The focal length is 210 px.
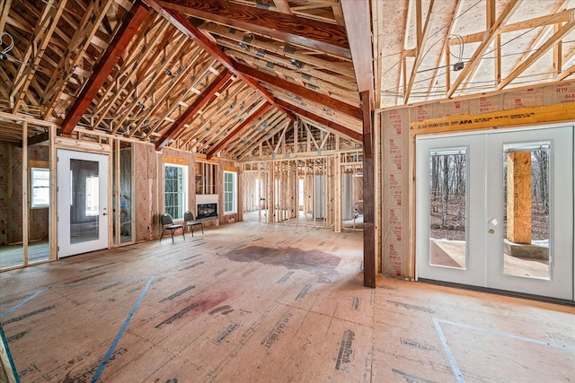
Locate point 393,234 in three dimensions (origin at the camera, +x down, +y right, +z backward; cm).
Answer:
(74, 181, -356)

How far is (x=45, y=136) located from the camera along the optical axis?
4621mm

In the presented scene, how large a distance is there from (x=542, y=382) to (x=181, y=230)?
812 cm

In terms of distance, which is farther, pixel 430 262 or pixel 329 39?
pixel 430 262

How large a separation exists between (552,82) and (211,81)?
250 inches

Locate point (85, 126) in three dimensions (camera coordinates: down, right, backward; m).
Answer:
(-1.61, -4.94, -5.09)

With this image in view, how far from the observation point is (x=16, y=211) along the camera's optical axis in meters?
5.98

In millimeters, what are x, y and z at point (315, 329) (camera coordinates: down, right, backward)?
(1498, 307, -2250)

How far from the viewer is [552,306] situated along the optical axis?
2658 mm

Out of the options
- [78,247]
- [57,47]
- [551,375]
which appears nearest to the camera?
[551,375]

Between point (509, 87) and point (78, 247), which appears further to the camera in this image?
point (78, 247)

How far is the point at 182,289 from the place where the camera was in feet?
10.4

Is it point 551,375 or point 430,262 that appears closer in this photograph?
point 551,375

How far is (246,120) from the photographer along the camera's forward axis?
301 inches

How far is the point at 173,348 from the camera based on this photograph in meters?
2.00

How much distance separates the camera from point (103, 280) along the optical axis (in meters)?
3.51

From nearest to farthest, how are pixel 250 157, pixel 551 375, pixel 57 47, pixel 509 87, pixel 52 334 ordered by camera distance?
1. pixel 551 375
2. pixel 52 334
3. pixel 509 87
4. pixel 57 47
5. pixel 250 157

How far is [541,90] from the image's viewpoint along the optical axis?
2.79 m

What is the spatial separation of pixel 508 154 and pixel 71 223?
342 inches

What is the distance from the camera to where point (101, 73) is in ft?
13.2

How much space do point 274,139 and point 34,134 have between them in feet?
24.6

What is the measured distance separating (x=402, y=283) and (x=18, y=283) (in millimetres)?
6225

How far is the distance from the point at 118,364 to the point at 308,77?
437cm
